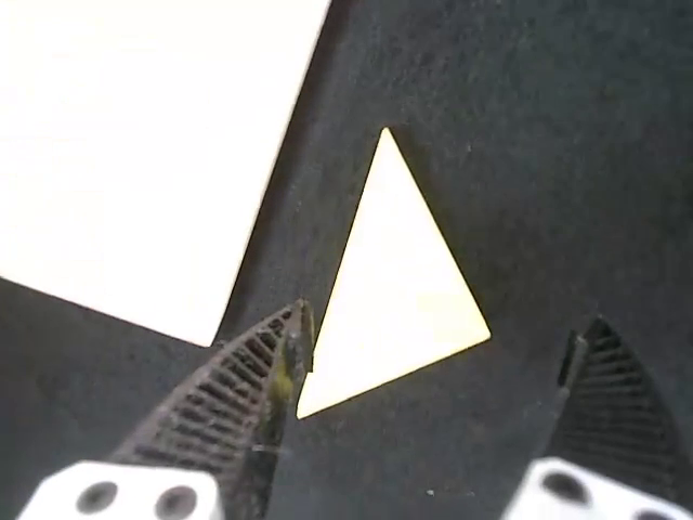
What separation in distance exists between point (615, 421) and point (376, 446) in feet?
0.363

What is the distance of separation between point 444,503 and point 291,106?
160mm

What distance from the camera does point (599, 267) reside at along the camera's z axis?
0.491ft

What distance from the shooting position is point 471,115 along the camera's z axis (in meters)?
0.132

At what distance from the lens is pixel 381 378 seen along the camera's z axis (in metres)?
0.167

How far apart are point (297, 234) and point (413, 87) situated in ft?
0.174

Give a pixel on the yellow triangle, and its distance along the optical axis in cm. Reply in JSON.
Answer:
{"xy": [392, 294], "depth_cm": 15.4}

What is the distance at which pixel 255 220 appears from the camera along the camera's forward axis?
0.481 ft

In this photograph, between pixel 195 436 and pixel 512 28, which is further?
pixel 512 28

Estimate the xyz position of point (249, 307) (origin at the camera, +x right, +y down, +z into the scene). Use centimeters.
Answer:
(-2.9, 1.8, 15.9)

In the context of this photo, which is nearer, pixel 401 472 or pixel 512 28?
pixel 512 28

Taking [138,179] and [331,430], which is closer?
[138,179]

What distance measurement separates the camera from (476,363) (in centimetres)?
16.5

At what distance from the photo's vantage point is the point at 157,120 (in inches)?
5.31

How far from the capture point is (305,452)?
18.3cm

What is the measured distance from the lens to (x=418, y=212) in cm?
14.4

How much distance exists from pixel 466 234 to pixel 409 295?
26mm

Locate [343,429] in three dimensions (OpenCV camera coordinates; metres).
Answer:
(0.001, 0.064, 0.178)
